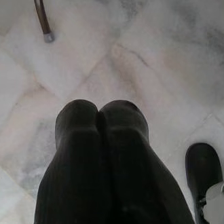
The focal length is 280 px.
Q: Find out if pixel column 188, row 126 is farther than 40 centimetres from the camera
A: yes
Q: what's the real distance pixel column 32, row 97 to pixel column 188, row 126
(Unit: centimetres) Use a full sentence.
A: distance from pixel column 32, row 97 to pixel column 188, row 126 is roughly 38 centimetres
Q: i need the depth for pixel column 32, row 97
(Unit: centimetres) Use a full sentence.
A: The picture puts pixel column 32, row 97 at a depth of 71 centimetres.
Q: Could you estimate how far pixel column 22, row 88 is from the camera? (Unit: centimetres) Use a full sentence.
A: Relative to the camera, pixel column 22, row 88 sits at a depth of 72 centimetres.
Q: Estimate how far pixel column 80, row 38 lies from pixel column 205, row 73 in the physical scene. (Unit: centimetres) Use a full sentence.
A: The real-world distance between pixel column 205, row 73 and pixel column 80, row 38 is approximately 31 centimetres.
